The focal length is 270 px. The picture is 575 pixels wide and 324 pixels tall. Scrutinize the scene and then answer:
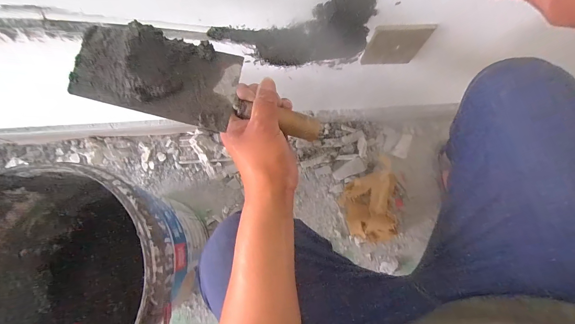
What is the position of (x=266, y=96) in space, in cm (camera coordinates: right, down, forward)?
(-2.2, -6.8, 28.1)

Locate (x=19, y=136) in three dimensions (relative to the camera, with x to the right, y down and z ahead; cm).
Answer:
(-66.0, -6.3, 66.6)

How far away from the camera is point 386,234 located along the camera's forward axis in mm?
665

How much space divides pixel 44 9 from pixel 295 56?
0.33 m

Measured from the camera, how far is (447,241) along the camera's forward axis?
383mm

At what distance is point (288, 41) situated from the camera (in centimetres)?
41.2

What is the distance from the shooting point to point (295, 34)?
398mm

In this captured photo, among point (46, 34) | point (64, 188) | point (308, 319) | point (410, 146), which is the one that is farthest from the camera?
point (410, 146)

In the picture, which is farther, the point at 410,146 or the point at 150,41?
the point at 410,146

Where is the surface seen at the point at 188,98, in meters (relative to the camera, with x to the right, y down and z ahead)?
(-0.094, -0.060, 0.257)

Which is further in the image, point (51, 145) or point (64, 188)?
point (51, 145)

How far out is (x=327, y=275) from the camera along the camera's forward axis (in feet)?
1.19

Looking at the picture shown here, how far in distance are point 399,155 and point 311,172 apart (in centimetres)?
24.6

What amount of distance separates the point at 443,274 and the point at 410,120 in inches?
19.18

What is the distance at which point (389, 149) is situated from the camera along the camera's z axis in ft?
2.43

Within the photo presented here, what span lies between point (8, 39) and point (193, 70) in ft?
1.03

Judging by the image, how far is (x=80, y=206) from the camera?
0.54 meters

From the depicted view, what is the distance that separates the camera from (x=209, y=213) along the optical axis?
2.319ft

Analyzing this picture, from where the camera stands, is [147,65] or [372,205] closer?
[147,65]

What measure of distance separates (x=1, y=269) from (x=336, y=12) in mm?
653

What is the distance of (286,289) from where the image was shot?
0.926 feet

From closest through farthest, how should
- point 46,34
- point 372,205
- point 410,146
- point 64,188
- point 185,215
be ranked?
point 46,34
point 64,188
point 185,215
point 372,205
point 410,146

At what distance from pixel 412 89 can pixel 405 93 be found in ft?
0.06
